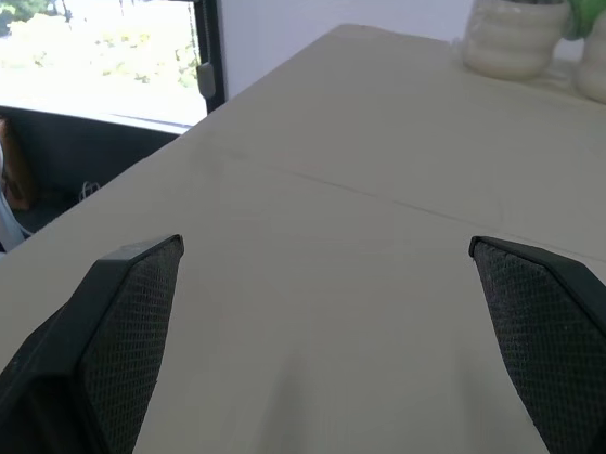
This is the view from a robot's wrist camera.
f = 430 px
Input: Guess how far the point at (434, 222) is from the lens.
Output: 11.3 inches
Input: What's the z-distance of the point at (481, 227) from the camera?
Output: 11.2 inches
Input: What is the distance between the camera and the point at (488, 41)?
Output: 18.8 inches
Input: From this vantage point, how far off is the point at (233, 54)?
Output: 36.0 inches
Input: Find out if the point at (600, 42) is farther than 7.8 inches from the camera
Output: yes
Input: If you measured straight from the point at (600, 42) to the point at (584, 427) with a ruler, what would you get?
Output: 19.6 inches
